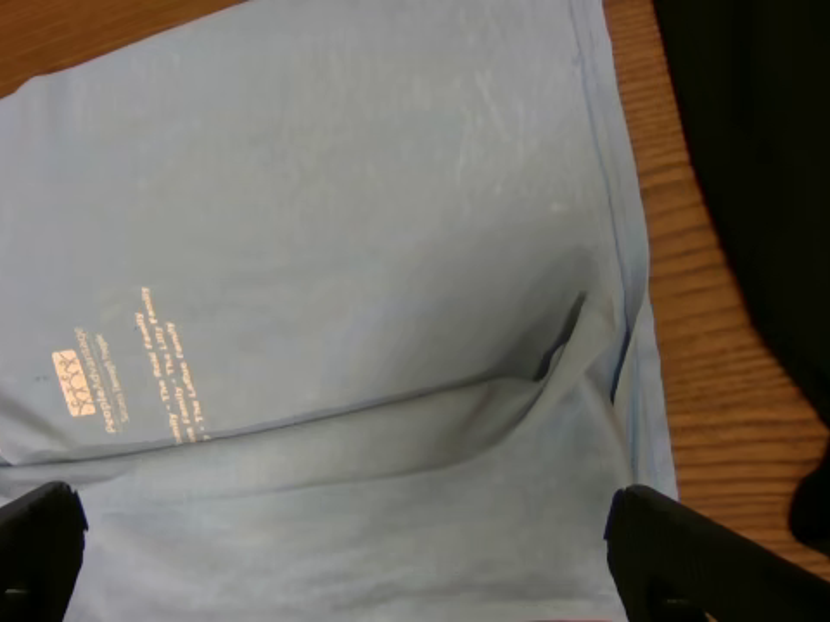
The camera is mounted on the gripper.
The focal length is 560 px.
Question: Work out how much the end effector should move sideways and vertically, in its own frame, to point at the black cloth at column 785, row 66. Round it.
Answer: right 20cm, up 7cm

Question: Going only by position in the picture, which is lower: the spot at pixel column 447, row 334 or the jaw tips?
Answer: the jaw tips

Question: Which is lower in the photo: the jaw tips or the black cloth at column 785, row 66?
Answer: the jaw tips

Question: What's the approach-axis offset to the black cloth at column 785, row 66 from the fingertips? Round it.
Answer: 20cm

